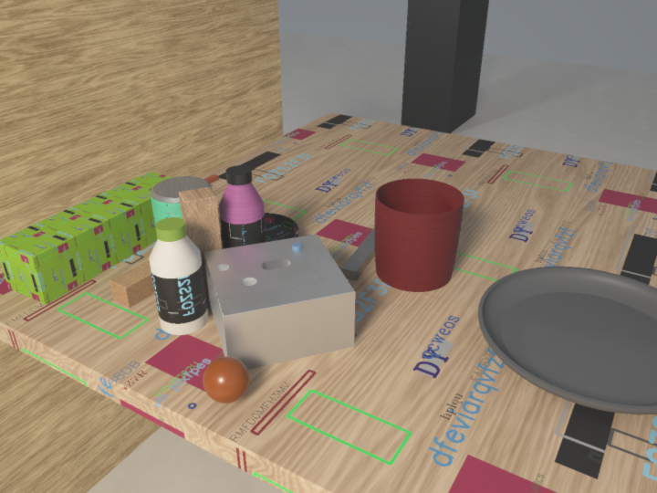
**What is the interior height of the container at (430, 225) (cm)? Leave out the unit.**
10

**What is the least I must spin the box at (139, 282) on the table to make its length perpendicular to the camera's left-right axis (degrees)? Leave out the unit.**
35

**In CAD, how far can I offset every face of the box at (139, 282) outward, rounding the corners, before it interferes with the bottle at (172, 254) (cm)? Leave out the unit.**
4

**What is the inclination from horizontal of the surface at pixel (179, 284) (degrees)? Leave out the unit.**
90

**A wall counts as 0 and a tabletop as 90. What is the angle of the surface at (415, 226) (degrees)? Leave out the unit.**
0

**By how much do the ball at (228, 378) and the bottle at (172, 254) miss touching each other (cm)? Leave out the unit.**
9

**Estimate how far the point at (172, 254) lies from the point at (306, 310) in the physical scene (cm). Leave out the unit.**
15

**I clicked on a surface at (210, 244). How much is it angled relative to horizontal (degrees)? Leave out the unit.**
90

